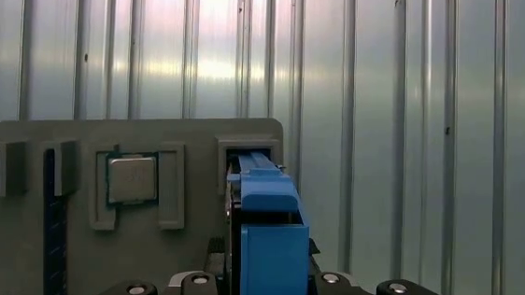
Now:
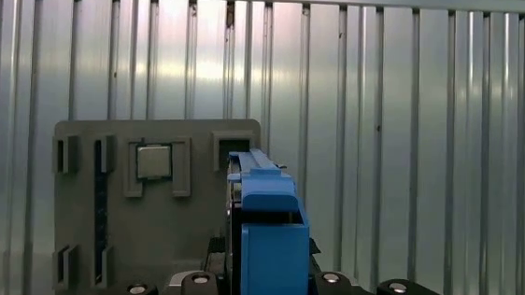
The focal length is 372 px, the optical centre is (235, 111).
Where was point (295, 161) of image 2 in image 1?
[336, 178]
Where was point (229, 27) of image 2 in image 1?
out of view
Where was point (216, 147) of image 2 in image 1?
[221, 159]
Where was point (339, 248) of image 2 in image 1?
out of view
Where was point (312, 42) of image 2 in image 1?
[358, 13]
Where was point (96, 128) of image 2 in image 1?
[53, 131]
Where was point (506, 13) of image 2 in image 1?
out of view
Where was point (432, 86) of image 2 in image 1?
[524, 74]
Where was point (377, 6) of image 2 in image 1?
out of view
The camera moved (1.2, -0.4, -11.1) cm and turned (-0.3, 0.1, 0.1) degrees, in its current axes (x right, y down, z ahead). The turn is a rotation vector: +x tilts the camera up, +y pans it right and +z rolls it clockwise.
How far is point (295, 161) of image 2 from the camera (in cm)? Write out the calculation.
In image 1: (336, 178)
Lens distortion: small
Corrected for the turn = (336, 178) rotated by (0.3, -0.1, -0.1) degrees = (335, 176)
Disparity in x = 335 − 295 = 40 px
Pixels from centre = 335 − 235 = 100 px
Depth = (focal length × move right − pixels from centre × move ahead) ÷ disparity = (372 × 1.2 − 100 × (-11.1)) ÷ 40 = (446.4 − (-1110)) ÷ 40 = 1556.4 ÷ 40 = 38.9 cm
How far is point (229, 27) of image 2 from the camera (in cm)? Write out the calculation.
In image 1: out of view, so can't triangulate
Estimated depth ≈ 39.5 cm
